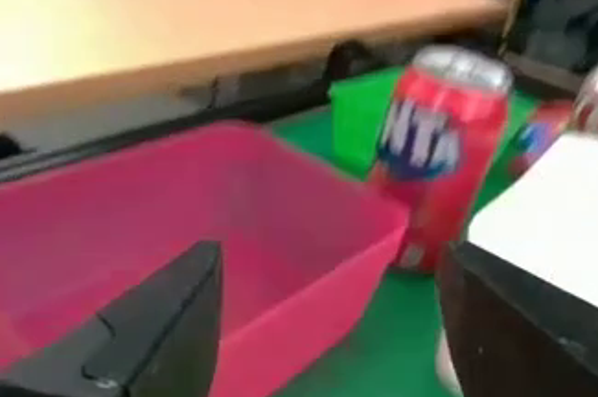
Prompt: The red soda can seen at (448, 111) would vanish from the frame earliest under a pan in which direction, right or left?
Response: Left

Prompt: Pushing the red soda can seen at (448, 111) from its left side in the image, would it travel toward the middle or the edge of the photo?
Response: The edge

